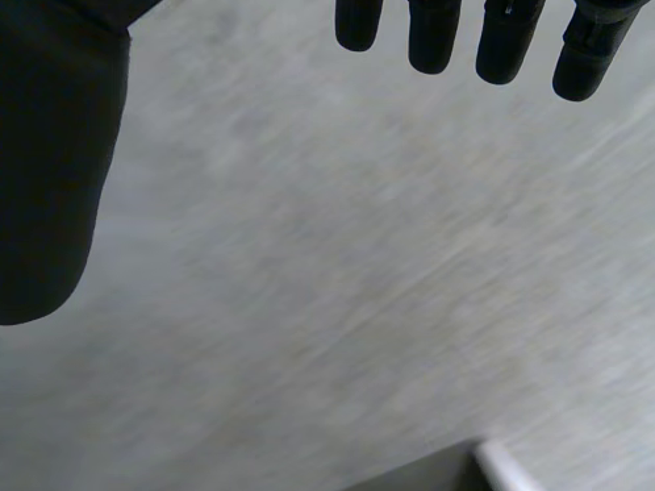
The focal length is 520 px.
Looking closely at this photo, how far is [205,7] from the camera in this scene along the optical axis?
0.595 metres

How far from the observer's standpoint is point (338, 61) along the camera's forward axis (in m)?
0.651

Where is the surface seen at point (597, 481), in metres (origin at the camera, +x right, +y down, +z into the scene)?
(0.674, 0.587, 1.257)

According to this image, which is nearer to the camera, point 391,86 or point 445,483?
point 391,86

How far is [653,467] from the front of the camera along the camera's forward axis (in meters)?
1.277

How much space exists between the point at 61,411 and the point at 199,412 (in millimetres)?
220

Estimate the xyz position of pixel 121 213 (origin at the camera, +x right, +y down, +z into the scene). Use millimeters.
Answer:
(-274, -42, 695)

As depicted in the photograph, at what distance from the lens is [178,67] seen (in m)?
0.620

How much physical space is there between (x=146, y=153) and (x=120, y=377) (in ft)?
1.254

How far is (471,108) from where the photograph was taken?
28.17 inches

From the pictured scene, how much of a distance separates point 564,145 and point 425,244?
0.254m

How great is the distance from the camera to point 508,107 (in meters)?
0.725

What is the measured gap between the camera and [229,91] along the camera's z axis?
645mm

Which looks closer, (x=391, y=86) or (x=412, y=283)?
(x=391, y=86)

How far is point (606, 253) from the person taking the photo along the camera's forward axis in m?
0.893

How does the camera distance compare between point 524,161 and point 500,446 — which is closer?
point 524,161

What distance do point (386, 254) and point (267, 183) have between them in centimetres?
22.0

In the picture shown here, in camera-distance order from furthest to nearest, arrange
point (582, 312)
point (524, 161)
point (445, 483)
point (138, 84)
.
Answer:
point (445, 483), point (582, 312), point (524, 161), point (138, 84)

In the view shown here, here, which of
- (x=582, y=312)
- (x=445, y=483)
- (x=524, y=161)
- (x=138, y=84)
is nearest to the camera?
(x=138, y=84)

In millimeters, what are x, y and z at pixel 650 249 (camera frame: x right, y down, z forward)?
(575, 7, 908)

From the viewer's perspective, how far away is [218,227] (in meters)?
0.732

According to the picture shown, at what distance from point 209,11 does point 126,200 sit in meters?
0.262

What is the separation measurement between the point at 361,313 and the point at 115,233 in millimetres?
396
